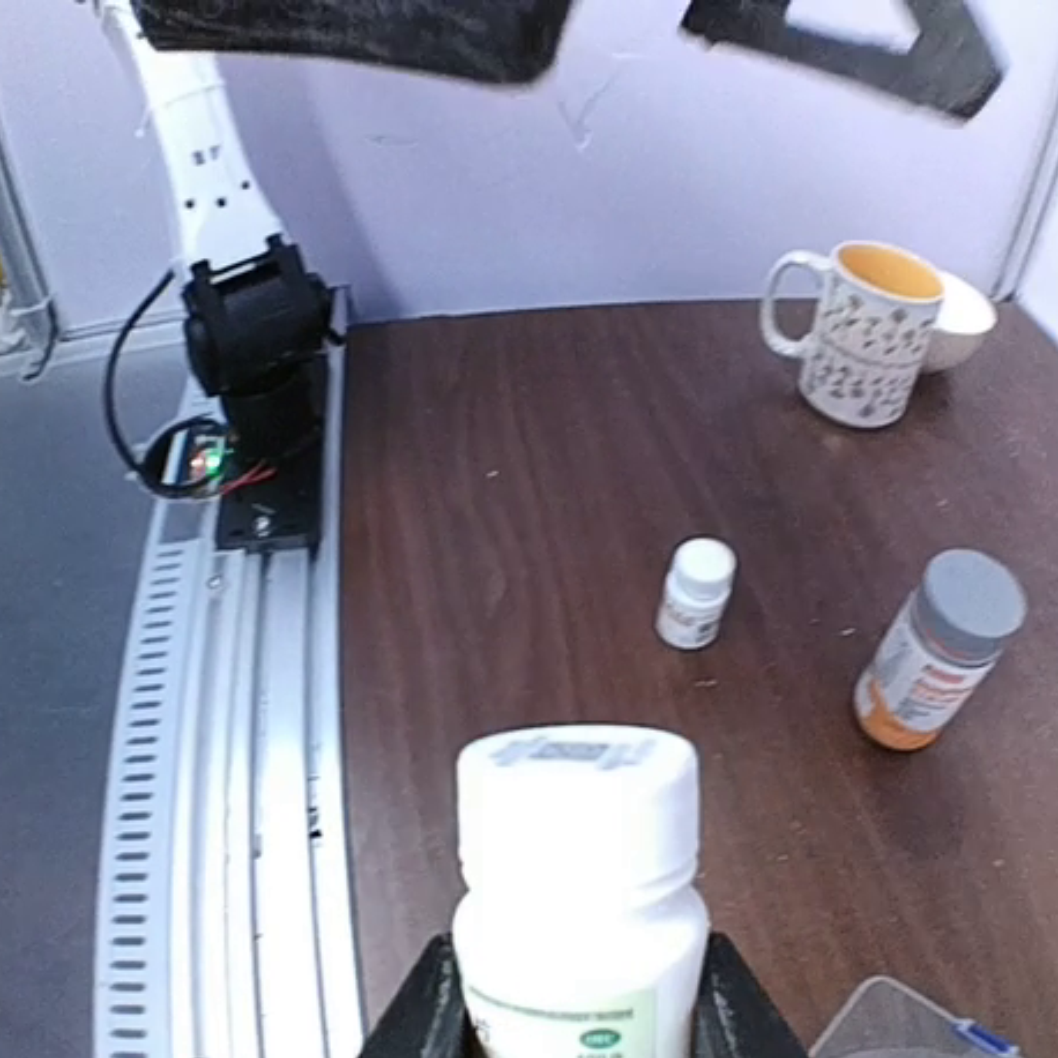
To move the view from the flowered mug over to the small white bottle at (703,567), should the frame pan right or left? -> Left.
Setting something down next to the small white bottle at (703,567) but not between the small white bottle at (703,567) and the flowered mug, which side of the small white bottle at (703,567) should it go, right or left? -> Left.
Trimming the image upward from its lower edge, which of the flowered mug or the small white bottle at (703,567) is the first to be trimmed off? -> The small white bottle.
